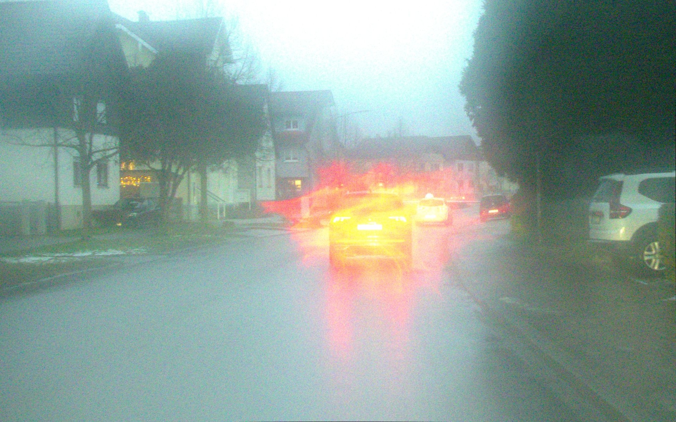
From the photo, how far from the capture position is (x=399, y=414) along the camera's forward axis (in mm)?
8119

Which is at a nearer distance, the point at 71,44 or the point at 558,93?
the point at 558,93

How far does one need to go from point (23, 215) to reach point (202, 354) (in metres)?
42.8

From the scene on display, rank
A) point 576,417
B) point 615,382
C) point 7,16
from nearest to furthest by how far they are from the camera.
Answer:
1. point 576,417
2. point 615,382
3. point 7,16

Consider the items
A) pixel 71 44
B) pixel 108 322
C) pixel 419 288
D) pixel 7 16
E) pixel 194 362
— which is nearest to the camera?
pixel 194 362

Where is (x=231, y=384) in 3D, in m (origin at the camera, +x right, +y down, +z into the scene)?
(-0.82, 1.39, 9.43)

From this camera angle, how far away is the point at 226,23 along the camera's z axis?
5283 cm

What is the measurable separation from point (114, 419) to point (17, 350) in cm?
419

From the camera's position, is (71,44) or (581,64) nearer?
(581,64)

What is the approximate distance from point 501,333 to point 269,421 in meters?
5.50

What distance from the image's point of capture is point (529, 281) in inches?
760

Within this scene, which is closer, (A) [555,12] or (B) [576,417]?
(B) [576,417]

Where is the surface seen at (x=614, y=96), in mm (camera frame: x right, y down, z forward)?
(4954, -1944, 21463)

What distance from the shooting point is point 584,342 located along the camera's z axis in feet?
35.8

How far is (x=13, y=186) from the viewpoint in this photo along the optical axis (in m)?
52.2

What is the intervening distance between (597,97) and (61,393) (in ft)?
49.0

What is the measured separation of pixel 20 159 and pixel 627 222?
3806cm

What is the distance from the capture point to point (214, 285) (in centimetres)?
1978

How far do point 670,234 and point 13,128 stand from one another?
4051 centimetres

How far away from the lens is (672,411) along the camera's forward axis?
7688mm

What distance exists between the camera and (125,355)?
11013 mm

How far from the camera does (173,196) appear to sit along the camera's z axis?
2501 inches

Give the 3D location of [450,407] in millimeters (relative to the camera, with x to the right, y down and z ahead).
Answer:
(797, 1386, 8391)
